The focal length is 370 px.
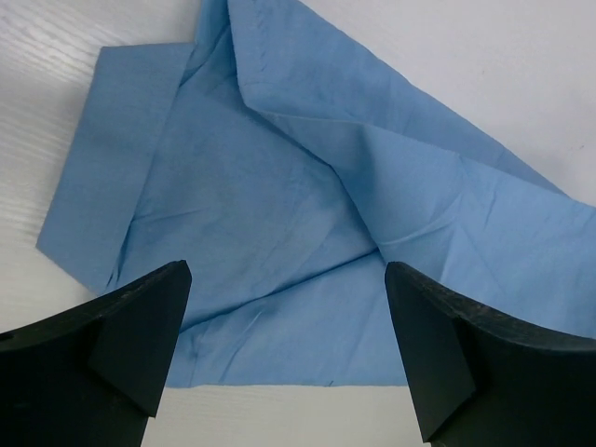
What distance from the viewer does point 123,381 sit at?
0.095m

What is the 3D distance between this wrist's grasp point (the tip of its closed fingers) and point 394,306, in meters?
0.045

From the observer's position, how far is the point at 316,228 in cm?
28.4

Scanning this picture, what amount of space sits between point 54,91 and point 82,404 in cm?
18.4

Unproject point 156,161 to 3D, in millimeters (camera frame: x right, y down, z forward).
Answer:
(-87, -41, 220)

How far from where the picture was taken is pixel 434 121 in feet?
0.980

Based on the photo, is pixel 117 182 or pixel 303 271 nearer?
pixel 117 182

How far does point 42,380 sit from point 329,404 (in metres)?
0.335

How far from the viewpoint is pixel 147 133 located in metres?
0.207

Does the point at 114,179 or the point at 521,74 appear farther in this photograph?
the point at 521,74

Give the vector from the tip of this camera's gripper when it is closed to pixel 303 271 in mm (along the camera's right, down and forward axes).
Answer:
(8, 18, 142)

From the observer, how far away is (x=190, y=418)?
0.296 meters

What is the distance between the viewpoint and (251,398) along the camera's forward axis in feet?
1.034

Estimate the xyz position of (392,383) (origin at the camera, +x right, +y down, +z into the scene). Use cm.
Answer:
(9.6, 16.1, 37.7)

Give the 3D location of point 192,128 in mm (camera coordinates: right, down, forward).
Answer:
(-67, -61, 224)

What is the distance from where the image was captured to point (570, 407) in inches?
2.09

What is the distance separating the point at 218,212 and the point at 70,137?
9.5 cm

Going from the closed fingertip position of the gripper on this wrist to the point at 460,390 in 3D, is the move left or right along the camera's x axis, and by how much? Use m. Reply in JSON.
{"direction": "right", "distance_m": 0.042}

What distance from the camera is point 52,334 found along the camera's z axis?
0.077 meters

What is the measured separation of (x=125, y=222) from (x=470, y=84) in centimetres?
29.2

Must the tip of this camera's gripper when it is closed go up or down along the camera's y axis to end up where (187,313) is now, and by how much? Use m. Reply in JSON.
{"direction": "down", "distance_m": 0.045}

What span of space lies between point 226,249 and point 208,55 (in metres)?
0.125

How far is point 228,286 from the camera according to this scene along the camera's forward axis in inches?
10.61

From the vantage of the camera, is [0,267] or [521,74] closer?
[0,267]

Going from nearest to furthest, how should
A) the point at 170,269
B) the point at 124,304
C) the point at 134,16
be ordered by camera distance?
the point at 124,304 < the point at 170,269 < the point at 134,16

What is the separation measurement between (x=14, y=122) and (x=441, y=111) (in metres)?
0.294

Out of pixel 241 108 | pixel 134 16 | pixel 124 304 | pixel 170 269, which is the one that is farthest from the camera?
pixel 241 108
